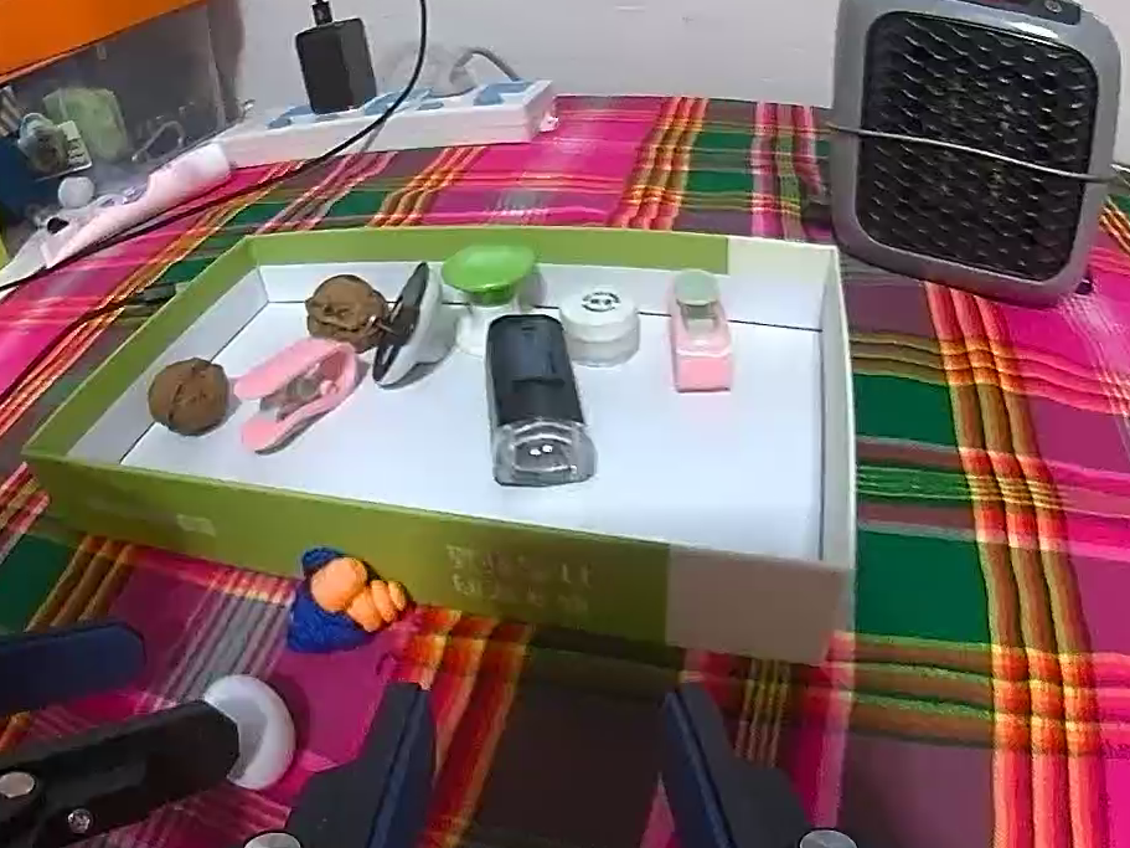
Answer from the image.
If a camera's view just spans the blue-orange knitted toy @ (342, 601), would the grey heater @ (976, 91) at that same distance fit inside it too? -> no
To reach the blue-orange knitted toy @ (342, 601) starting at the grey heater @ (976, 91), which would be the wrong way to move in the image, left or right? -> right
To crop away whatever lies beyond the blue-orange knitted toy @ (342, 601), on the side opposite the grey heater @ (976, 91), which edge of the image would you trim, right or left? -> left
